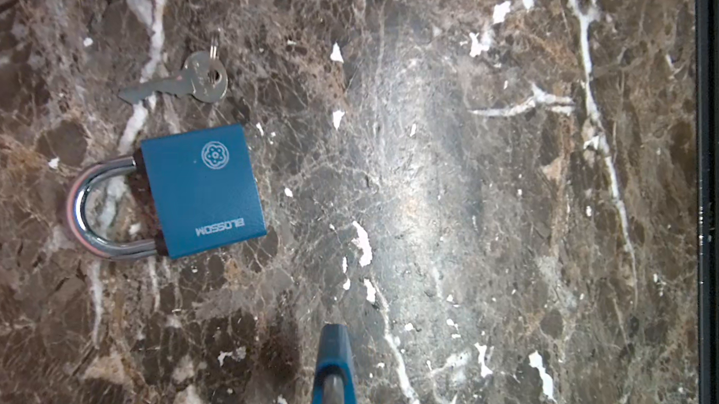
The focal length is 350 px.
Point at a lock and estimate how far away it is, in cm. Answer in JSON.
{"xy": [196, 168], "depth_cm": 13.6}
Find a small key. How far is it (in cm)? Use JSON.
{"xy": [203, 82], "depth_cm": 14.8}
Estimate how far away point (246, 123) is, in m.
0.156
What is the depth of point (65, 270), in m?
0.138
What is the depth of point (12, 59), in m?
0.131
